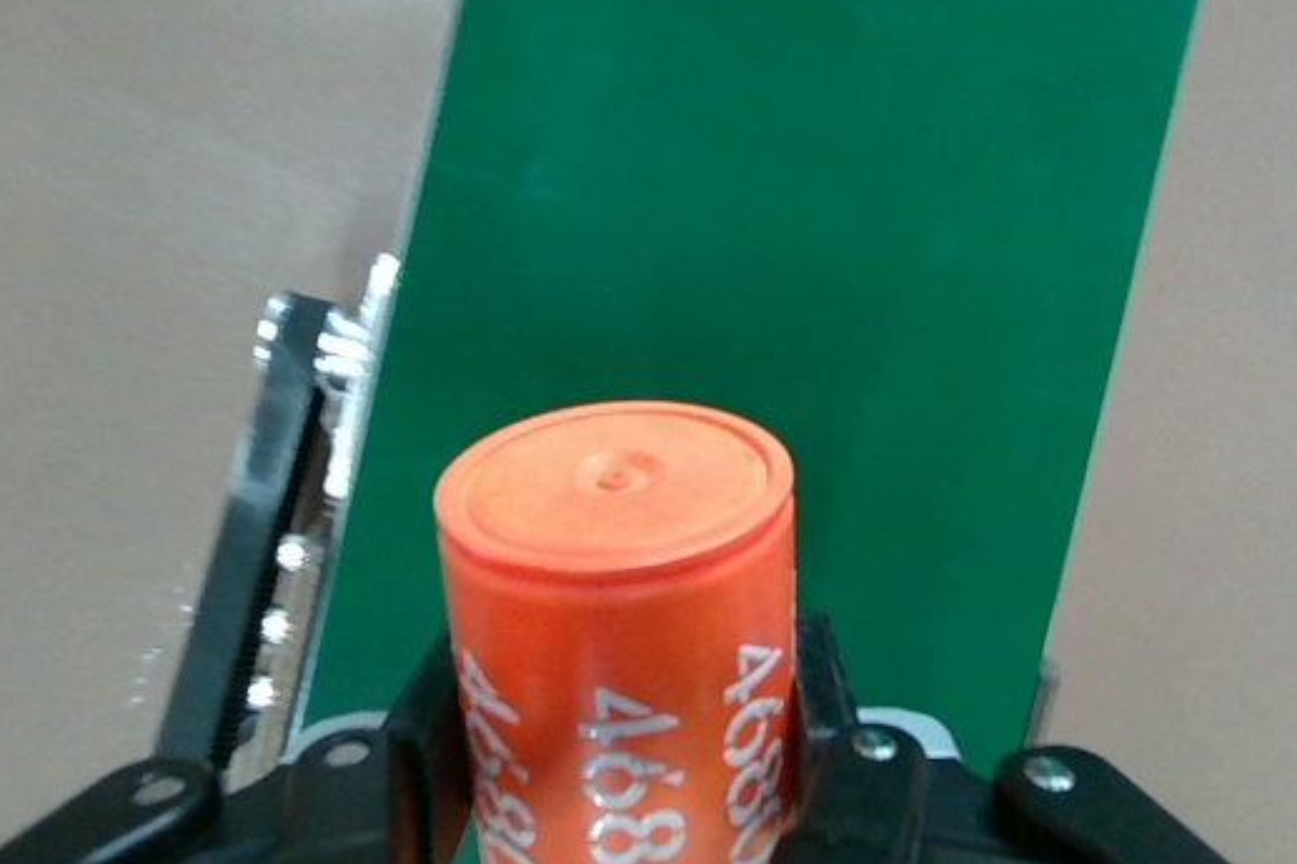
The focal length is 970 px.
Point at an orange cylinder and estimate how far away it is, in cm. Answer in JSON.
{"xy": [614, 614], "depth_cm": 11.0}
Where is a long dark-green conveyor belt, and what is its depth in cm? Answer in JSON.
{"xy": [842, 61], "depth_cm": 19.7}
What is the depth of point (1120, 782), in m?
0.11
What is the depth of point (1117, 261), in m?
0.21
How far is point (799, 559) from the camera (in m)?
0.20
